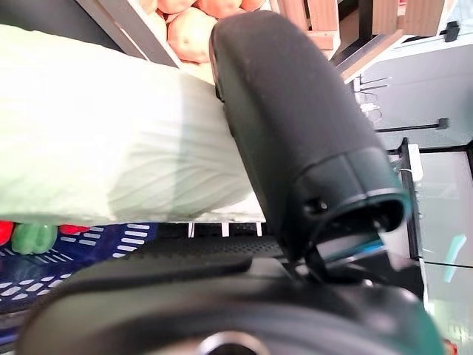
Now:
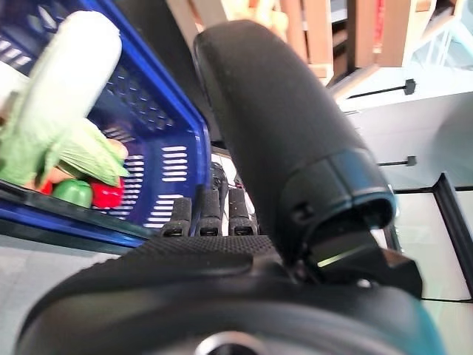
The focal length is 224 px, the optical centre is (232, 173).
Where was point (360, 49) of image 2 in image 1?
[378, 12]
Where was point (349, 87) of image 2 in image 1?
[362, 62]
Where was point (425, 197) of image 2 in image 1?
[456, 155]
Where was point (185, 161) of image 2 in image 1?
hidden
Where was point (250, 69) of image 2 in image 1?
moved
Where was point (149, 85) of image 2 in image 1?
hidden
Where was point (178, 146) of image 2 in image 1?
hidden
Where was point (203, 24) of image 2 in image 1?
[129, 28]
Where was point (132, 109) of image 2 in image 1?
hidden
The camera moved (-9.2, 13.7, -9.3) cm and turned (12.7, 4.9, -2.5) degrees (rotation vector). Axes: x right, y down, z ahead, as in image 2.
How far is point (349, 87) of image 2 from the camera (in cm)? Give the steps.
Same point in image 1: (362, 62)
Lens distortion: small
With the camera's turn undone = (362, 62) rotated by (-12.7, -4.9, 2.5) degrees = (332, 126)
Disparity in y = 126 − 87 = 39 px
Pixels from centre = 126 − 173 = -47 px
Depth = (focal length × move down − pixels from centre × move ahead) / disparity = (224 × 13.7 − (-47) × (-9.3)) / 39 = (3068.8 − 437.1) / 39 = 2631.7 / 39 = 67.5 cm
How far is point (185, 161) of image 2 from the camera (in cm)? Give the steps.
Same point in image 1: hidden, so can't triangulate
Depth ≈ 52.5 cm
